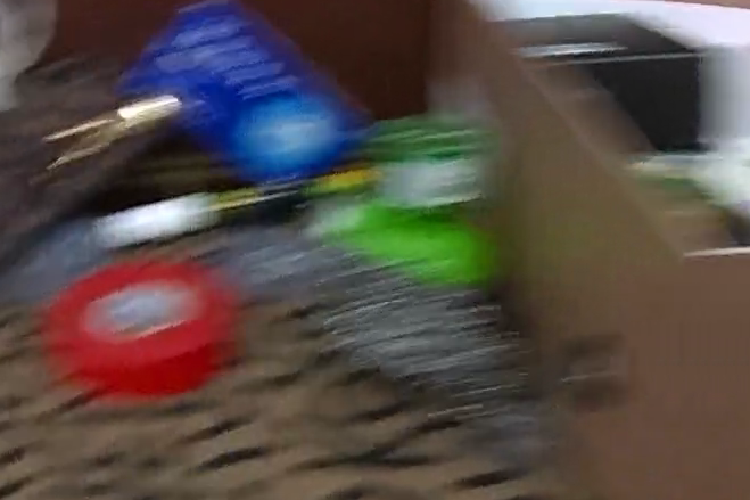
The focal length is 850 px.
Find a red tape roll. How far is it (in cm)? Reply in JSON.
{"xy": [140, 326], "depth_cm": 32.9}
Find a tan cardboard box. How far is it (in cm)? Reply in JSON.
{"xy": [677, 346], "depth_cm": 21.6}
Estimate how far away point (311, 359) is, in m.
0.34
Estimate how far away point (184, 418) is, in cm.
31.1
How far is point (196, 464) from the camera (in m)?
0.29
